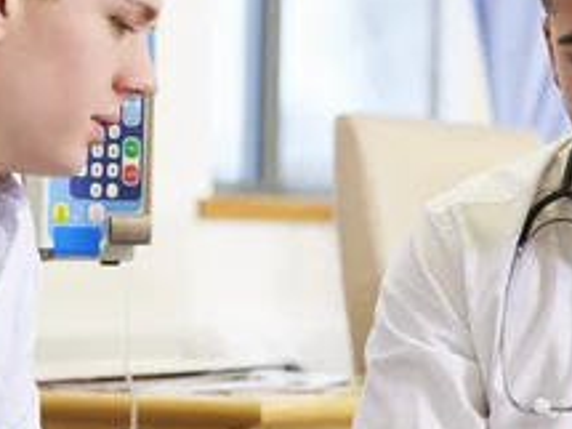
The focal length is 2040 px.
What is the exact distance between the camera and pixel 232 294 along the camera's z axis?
11.7 ft

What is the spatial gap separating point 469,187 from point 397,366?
204 mm

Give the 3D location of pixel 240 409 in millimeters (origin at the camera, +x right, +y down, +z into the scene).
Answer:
(-52, 224, 2341)

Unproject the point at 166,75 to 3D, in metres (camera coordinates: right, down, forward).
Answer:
(-0.19, -0.22, 3.22)

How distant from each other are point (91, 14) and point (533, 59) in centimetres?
239

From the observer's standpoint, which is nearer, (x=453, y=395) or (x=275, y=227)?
(x=453, y=395)

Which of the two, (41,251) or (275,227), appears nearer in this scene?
(41,251)

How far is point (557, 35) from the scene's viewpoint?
1.89 meters

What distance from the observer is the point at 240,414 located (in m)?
2.35

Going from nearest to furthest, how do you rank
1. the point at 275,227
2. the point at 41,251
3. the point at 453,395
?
the point at 453,395, the point at 41,251, the point at 275,227

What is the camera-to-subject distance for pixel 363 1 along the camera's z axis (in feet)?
13.9

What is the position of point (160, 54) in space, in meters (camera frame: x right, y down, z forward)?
(-0.20, -0.25, 3.19)

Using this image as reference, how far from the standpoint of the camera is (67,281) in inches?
119

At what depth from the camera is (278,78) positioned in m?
4.00

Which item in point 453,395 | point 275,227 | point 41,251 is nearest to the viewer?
point 453,395

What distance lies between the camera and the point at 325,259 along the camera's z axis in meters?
3.81

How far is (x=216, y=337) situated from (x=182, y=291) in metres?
0.09

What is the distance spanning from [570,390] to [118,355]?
4.49 feet

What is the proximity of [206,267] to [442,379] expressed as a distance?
1.63 meters

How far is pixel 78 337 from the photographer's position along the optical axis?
3026mm

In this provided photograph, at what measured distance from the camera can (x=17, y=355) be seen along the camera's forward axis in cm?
158

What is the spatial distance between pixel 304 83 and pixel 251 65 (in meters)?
0.15
